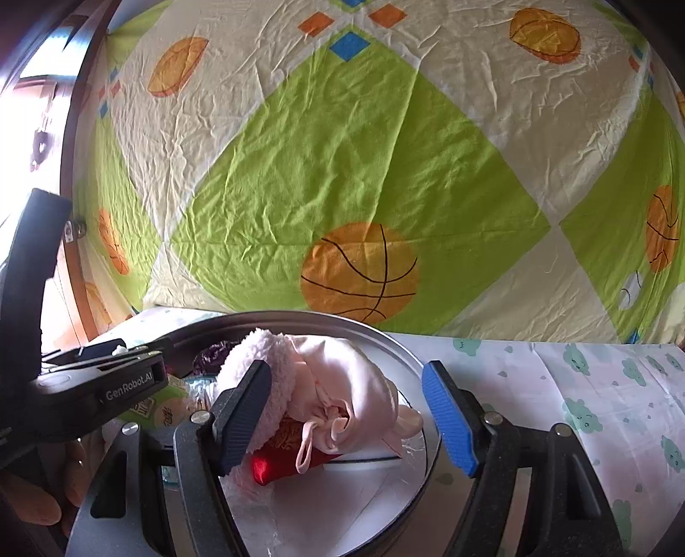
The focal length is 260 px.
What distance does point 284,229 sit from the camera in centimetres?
30.5

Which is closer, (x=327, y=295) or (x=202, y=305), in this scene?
(x=327, y=295)

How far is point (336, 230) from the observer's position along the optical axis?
294 millimetres

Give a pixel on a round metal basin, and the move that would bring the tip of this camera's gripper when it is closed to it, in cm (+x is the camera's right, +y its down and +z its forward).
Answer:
(400, 351), offset (4.6, 1.2, 8.8)

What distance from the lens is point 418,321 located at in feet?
1.141

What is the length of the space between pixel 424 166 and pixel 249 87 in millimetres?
244

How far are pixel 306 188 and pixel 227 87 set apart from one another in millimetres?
198

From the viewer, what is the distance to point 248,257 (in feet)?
1.090

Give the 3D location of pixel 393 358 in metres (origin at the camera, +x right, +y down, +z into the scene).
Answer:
(0.043, 0.057, 0.231)

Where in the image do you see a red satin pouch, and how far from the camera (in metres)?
[283, 456], 0.132 metres

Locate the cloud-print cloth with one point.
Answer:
[600,386]

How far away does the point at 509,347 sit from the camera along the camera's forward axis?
0.308 metres

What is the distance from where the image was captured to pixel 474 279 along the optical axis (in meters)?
0.303

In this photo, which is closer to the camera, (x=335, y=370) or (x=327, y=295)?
(x=335, y=370)

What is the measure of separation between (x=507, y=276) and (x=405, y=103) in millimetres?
243

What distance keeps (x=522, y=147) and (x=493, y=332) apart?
9.94 inches

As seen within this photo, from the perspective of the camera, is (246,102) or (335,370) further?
(246,102)

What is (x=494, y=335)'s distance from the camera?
1.101 ft

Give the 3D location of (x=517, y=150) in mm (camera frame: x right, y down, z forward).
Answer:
(192, -162, 215)

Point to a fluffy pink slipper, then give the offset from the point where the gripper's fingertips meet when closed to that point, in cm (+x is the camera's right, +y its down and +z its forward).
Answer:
(326, 386), offset (-1.2, 1.5, 1.2)

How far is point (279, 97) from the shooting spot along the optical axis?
0.797 ft

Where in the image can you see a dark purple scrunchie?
(210,356)
